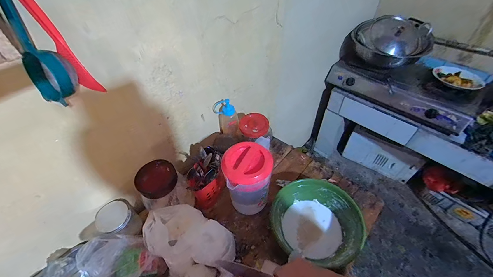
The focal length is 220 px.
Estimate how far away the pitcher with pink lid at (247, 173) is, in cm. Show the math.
Endpoints: (247, 141), (247, 215)
Physical size ≈ 21.3 cm
Size in pixels = 215 − 141 = 74 px
Distance from the camera = focal length × physical size / size in pixels = 220 × 21.3 / 74 = 63.3 cm
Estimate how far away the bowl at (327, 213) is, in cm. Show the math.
Endpoints: (270, 224), (365, 224)
Physical size ≈ 27.7 cm
Size in pixels = 365 − 270 = 95 px
Distance from the camera = focal length × physical size / size in pixels = 220 × 27.7 / 95 = 64.1 cm
